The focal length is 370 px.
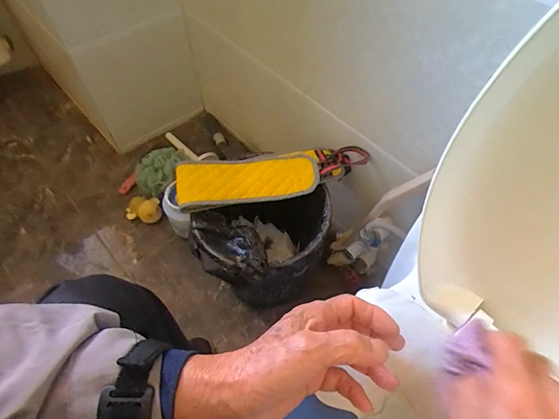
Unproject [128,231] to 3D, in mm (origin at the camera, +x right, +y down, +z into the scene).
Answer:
(-363, 54, 908)

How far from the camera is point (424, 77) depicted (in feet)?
1.62

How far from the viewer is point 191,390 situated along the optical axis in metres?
0.25

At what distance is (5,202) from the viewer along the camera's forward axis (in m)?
1.01

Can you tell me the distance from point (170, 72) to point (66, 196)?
19.15 inches

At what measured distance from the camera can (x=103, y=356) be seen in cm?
26.6

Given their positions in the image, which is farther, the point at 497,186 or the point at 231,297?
the point at 231,297

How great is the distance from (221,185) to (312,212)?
246 mm

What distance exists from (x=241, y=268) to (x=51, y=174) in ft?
2.42

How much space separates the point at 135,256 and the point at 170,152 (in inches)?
10.40

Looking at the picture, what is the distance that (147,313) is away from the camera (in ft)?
1.31

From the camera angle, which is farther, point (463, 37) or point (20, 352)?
point (463, 37)

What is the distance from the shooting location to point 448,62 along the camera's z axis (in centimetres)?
46.3

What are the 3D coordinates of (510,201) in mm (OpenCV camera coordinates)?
(185, -6, 290)

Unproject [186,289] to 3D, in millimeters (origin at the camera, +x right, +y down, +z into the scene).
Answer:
(-209, 181, 848)

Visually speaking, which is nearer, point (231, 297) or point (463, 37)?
point (463, 37)

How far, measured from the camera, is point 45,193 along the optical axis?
93.6 cm

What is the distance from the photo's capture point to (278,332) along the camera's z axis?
27.3cm

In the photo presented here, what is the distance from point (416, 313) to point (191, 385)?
228 millimetres

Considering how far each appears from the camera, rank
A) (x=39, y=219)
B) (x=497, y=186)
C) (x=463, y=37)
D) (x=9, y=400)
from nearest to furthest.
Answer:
(x=9, y=400) < (x=497, y=186) < (x=463, y=37) < (x=39, y=219)

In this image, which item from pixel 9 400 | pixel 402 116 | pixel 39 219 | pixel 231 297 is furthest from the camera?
pixel 39 219

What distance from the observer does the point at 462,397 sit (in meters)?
0.26

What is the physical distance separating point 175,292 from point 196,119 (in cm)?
52.6
